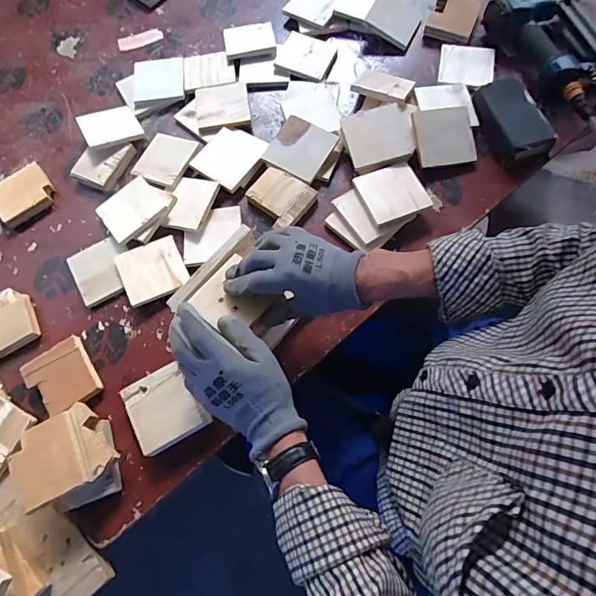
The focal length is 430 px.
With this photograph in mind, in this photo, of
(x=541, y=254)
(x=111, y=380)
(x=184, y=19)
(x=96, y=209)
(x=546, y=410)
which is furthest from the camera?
(x=184, y=19)

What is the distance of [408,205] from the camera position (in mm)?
633

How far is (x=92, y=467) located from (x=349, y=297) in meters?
0.366

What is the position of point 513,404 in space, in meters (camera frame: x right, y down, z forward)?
(0.155, 0.077, 0.312)

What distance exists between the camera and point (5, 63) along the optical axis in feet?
2.679

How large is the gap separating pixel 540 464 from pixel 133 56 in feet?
2.950

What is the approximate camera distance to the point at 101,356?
0.613 metres

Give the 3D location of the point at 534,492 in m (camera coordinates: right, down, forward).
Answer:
(0.139, 0.115, 0.255)

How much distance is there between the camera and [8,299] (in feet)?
2.089

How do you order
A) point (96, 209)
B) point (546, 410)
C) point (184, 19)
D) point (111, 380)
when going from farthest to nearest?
point (184, 19) → point (96, 209) → point (111, 380) → point (546, 410)

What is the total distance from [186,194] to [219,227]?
0.076 m

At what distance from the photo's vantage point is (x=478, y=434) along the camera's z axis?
0.341m

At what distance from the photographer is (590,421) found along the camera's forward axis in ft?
0.775

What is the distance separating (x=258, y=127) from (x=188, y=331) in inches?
16.66

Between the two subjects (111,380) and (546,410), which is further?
(111,380)

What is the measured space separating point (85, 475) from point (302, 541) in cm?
28.6

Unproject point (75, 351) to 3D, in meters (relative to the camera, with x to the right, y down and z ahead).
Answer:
(-0.310, 0.074, 0.602)

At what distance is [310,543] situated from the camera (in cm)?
37.0

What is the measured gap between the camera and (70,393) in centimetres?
58.2

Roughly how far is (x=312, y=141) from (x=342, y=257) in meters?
0.280

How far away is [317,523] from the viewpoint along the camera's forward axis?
0.375m

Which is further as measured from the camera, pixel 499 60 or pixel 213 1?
pixel 213 1

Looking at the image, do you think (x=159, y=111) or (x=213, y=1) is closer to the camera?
(x=159, y=111)
